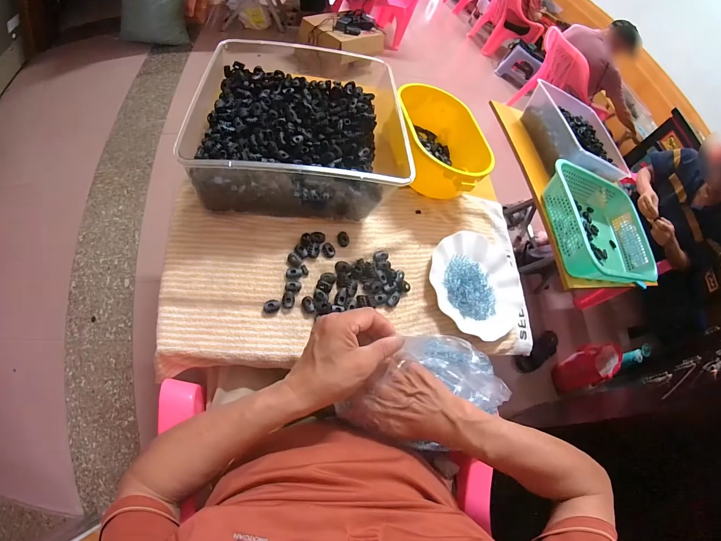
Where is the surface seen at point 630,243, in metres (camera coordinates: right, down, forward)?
(0.810, -0.089, 0.796)

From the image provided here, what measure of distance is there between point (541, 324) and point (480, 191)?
846 mm

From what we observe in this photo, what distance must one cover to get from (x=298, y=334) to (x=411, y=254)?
0.737 feet

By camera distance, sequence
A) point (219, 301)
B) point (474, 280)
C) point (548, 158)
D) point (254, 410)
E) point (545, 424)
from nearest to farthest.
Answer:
point (254, 410)
point (219, 301)
point (474, 280)
point (548, 158)
point (545, 424)

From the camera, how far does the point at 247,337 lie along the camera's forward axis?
0.42 meters

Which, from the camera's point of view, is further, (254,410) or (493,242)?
(493,242)

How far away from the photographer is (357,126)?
1.775 feet

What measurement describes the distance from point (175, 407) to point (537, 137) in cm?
105.0

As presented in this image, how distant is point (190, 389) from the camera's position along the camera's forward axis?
0.37 meters

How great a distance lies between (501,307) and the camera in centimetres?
54.9

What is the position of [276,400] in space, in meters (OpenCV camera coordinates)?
(-0.082, 0.124, 0.307)

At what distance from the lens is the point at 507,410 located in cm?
112.9

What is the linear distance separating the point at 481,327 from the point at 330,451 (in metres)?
0.31

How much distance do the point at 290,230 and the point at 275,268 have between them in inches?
2.44

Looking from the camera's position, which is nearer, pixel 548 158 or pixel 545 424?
pixel 548 158

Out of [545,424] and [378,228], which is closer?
[378,228]

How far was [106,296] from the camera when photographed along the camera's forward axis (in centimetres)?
80.8

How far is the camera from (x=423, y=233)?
580mm

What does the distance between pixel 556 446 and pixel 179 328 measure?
19.17 inches

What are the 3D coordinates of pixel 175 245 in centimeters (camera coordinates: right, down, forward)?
(-26.4, -3.7, 44.0)

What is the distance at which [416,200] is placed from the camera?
1.945ft

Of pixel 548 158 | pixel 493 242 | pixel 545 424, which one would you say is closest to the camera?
pixel 493 242

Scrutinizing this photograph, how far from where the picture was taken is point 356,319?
0.34 metres
